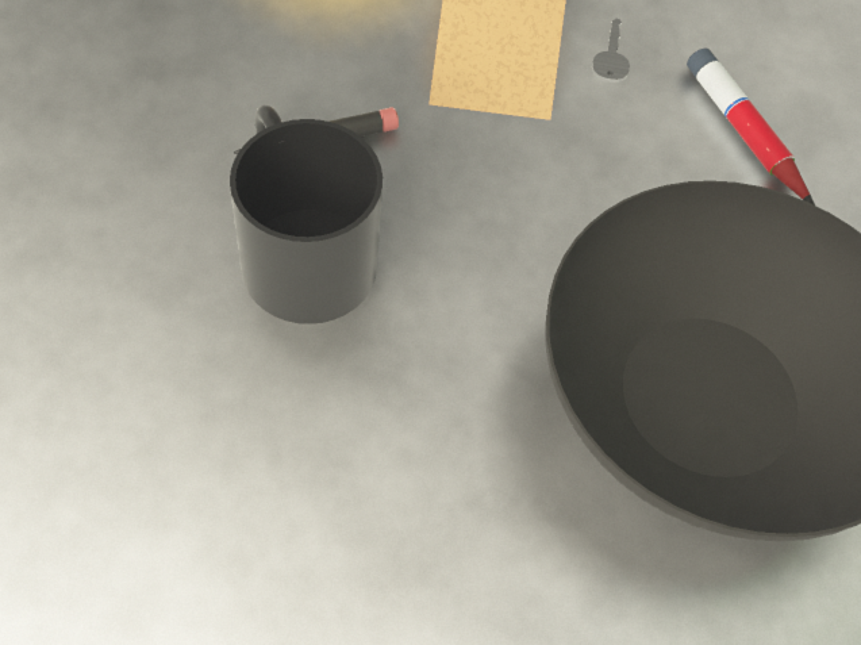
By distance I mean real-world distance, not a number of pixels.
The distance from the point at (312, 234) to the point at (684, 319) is 21.9 centimeters.
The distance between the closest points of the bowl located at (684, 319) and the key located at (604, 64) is 14.3 centimeters.
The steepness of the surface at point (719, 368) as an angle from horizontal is 0°.
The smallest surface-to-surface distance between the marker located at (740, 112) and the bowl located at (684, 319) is 6.7 centimeters.
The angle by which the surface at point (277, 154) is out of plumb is 0°.
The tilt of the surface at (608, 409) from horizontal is 34°.
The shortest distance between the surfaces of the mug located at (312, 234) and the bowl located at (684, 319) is 9.6 centimeters.
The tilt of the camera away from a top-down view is 30°.
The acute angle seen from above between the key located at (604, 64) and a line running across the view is 79°.
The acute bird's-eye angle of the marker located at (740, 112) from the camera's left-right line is 65°.
